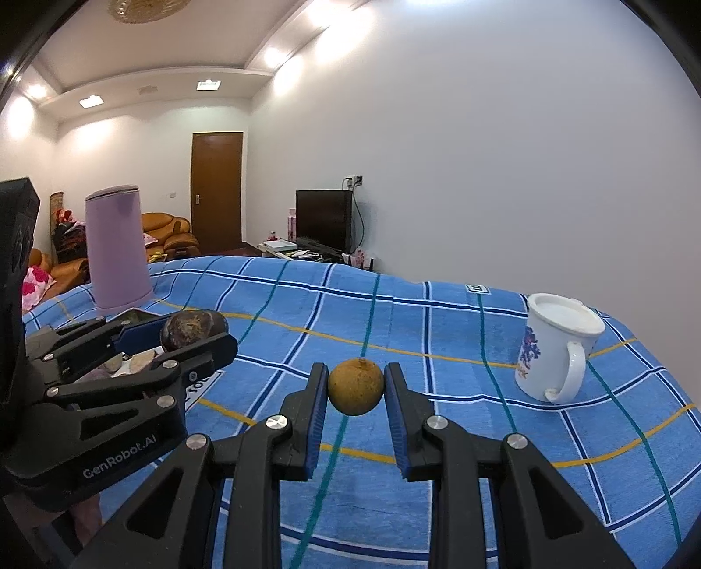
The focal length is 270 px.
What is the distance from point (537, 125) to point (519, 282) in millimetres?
732

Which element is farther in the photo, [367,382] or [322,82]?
[322,82]

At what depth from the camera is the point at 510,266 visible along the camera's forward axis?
1.07m

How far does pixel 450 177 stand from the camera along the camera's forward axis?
121.7 centimetres

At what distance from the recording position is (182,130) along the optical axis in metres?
2.95

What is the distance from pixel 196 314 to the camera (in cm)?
14.2

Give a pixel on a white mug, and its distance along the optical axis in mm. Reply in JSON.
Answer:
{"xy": [557, 345], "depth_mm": 200}

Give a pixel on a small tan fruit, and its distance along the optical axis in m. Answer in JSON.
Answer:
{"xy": [356, 385], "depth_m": 0.107}

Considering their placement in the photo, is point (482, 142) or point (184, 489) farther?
point (482, 142)

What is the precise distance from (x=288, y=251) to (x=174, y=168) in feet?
9.53

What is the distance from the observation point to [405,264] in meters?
1.59

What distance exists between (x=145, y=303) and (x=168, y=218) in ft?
12.33

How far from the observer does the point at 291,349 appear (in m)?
0.30

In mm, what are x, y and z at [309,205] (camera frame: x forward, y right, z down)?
(2090, -357, -786)

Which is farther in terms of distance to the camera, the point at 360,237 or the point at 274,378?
the point at 360,237

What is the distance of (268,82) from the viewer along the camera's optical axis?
9.129 ft

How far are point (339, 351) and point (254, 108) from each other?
4.57 m

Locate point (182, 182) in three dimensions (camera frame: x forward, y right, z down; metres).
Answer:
(3.279, -2.662, -1.859)

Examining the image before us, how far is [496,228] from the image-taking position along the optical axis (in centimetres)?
109.0
